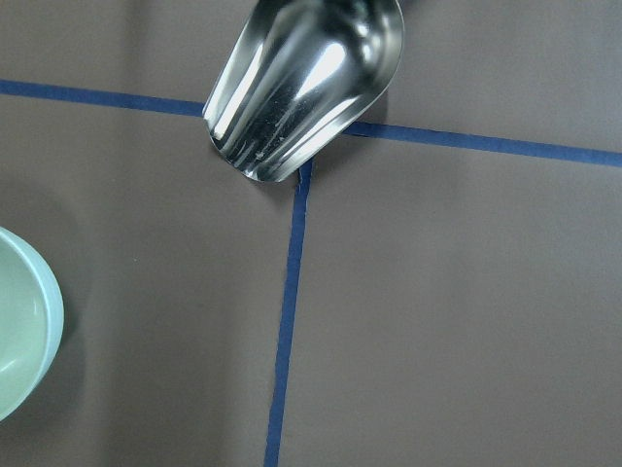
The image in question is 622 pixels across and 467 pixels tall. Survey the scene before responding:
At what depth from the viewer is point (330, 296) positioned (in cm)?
32.3

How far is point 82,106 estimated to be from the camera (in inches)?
12.39

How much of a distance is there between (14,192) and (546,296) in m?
0.387

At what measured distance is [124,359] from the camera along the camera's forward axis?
322 mm

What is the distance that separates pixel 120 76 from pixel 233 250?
14.5 cm

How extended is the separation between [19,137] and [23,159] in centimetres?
1.5

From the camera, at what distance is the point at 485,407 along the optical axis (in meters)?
0.327

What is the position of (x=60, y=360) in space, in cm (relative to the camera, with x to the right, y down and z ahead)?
(-18.0, 9.2, 32.1)

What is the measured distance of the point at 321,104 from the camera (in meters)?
0.294

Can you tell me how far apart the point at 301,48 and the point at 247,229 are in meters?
0.127

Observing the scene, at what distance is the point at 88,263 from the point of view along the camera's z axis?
319 mm

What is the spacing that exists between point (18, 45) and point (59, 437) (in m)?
0.280

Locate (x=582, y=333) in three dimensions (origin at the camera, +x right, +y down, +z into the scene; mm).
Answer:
(197, 74, 327)

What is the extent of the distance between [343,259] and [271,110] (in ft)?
0.374

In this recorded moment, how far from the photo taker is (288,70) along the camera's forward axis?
0.960 ft

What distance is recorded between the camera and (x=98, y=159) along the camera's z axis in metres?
0.316

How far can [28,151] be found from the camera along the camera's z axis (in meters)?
0.315

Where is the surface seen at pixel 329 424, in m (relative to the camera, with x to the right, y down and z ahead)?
(0.013, 0.140, 0.326)
